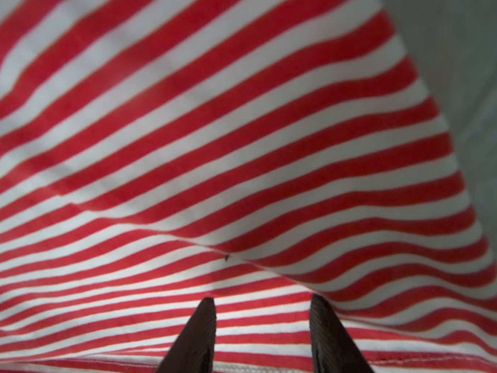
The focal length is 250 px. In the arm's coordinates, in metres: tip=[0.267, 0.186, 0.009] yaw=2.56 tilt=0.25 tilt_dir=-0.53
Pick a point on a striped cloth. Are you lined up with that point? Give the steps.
Striped cloth: pixel (175, 132)
Where the gripper would land: (260, 301)
Gap right in the picture ≈ -0.022 m
Gap up in the picture ≈ 0.066 m
Picture right, in the arm's axes = (cos(yaw), sin(yaw)) = (cos(2.56), sin(2.56)) = (-0.836, 0.549)
Picture up, in the arm's axes = (-sin(yaw), cos(yaw)) = (-0.549, -0.836)
Move = gap right × picture right + gap up × picture up = -0.022 × (-0.836, 0.549) + 0.066 × (-0.549, -0.836) = (-0.018, -0.067) m
New position = tip + move = (0.267, 0.186) + (-0.018, -0.067) = (0.249, 0.119) m
Distance to move = √((-0.018)² + (-0.067)²) = 0.069 m
Lined up (within 0.02 m)? 0.069 ≥ 0.02, so no
